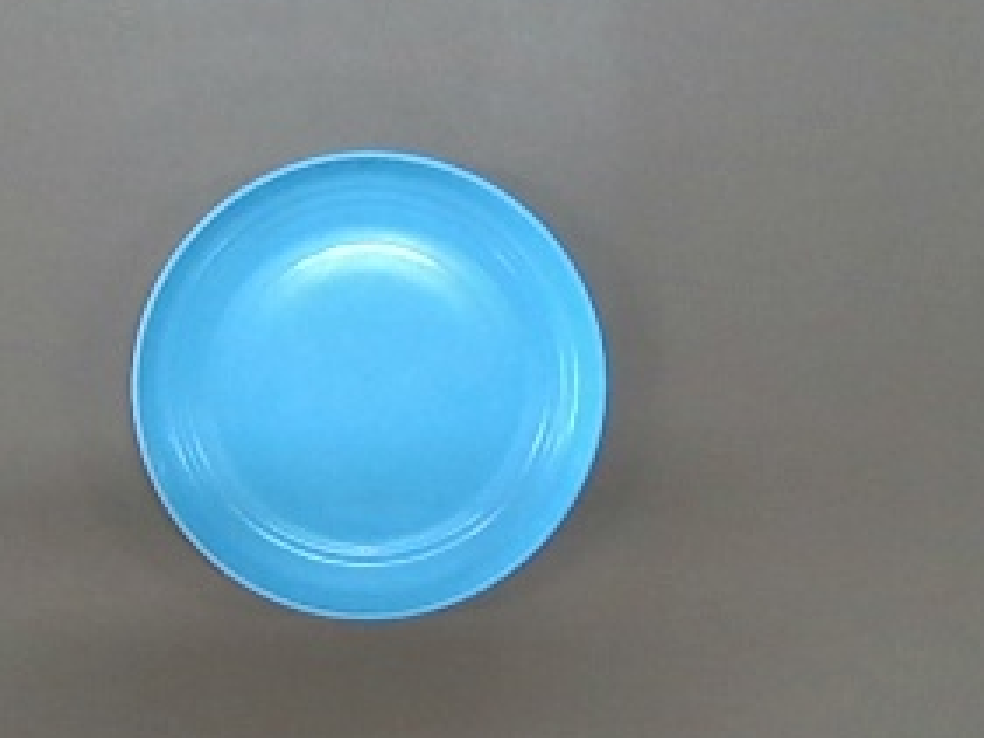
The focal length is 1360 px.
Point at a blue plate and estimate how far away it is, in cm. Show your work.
Pixel: (365, 389)
Opposite edges: (134, 384), (604, 384)
Span in the image = 604 - 134 = 470 px
Physical span ≈ 19.5 cm
Distance from the camera = focal length · physical span / span in the image = 1360 · 19.5 / 470 = 56.4 cm
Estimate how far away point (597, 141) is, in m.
0.577
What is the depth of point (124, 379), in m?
0.586
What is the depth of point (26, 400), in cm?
58.7
